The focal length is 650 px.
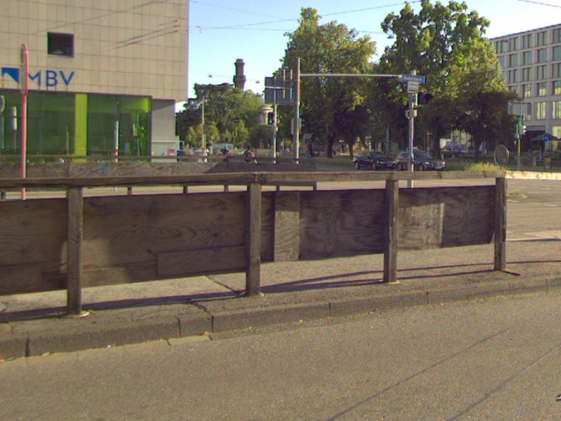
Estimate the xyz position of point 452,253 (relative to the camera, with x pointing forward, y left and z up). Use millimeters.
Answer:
(8018, -2166, -531)

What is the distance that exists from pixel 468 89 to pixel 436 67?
542 cm

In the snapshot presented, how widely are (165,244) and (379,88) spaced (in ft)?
213

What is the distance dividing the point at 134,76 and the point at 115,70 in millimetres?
1058

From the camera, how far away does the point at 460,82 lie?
5559 centimetres

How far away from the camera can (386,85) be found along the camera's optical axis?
6875 cm

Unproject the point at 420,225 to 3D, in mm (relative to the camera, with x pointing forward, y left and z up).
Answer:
(6703, -1466, -157)

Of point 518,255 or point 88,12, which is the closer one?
point 518,255

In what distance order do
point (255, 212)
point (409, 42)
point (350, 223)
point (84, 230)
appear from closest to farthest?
point (84, 230), point (255, 212), point (350, 223), point (409, 42)

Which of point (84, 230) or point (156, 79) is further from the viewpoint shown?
point (156, 79)

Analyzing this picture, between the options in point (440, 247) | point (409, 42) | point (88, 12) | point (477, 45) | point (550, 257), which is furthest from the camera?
point (409, 42)

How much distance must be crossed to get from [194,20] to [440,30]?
34.4 meters

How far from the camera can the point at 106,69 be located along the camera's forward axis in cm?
3847

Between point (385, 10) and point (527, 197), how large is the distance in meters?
51.6

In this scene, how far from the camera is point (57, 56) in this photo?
37.5 m

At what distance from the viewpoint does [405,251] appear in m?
8.10

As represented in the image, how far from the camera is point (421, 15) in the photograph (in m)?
65.2

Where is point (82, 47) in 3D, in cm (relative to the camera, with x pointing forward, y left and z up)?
(3790, 1086, 882)

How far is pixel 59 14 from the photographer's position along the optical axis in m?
37.3

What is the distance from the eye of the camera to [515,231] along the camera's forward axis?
33.4 ft

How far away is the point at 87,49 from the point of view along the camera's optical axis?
38.0 metres

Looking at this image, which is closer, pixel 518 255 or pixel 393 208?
pixel 393 208

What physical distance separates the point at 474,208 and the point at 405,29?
6124 cm
